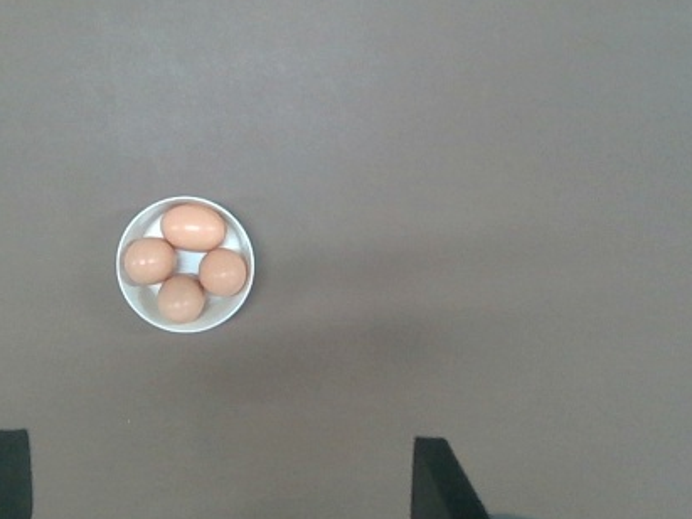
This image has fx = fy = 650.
The gripper needs to line up with the orange-brown egg located at (182, 299); what side-to-side move does that take? Roughly is fine. Write numbers in words.
=> Left: six centimetres.
does the gripper need to shift right to line up with the white bowl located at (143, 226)
=> Nope.
How far in the gripper's pointing direction does the white bowl lie beyond the fingertips? Roughly is fine. Write numbers in words.
=> Forty-three centimetres.
At what distance from the camera does the orange-brown egg located at (182, 299) appear? Roughly is fine. Write numbers in words.
=> Fifty-six centimetres.
